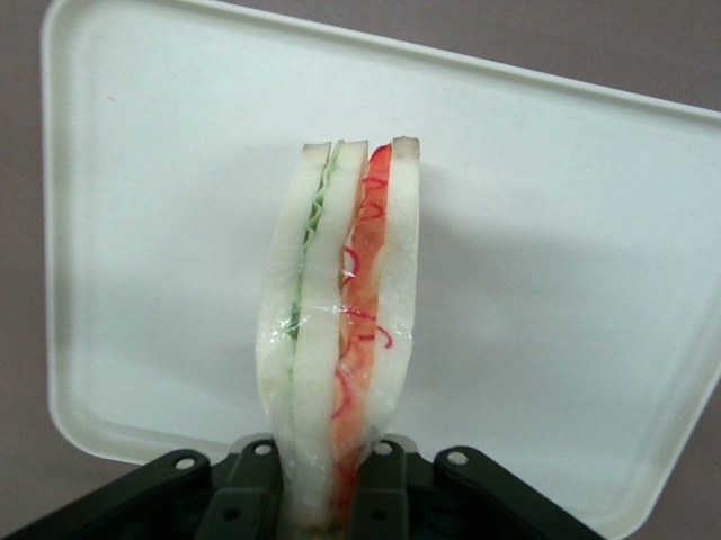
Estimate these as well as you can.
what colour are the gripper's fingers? black
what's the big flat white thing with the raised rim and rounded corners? a tray
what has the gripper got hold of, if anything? it's holding a wrapped sandwich by its lower end.
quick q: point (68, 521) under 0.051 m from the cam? Nope.
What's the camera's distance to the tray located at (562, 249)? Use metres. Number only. 0.236
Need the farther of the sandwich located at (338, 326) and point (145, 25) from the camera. point (145, 25)
